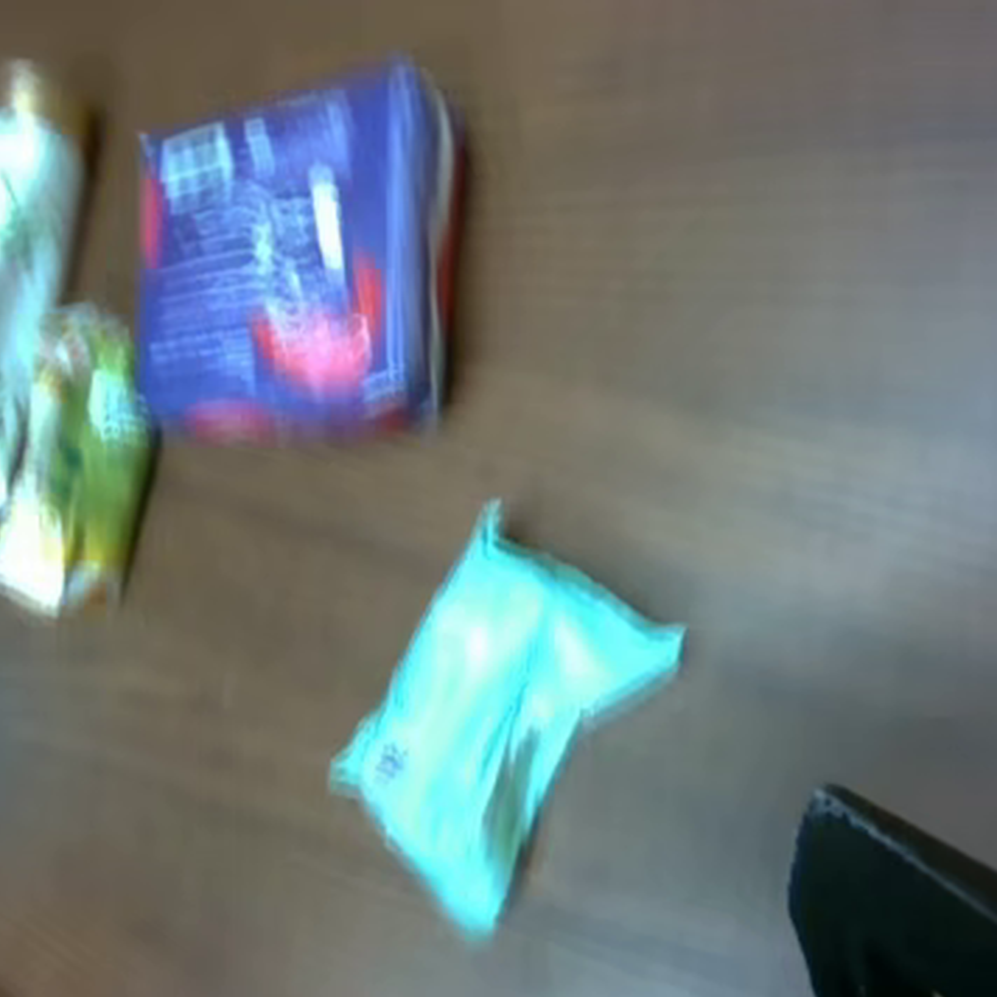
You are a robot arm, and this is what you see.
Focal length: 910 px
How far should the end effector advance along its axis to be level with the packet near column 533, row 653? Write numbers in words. eighteen centimetres
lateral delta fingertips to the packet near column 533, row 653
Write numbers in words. right five centimetres
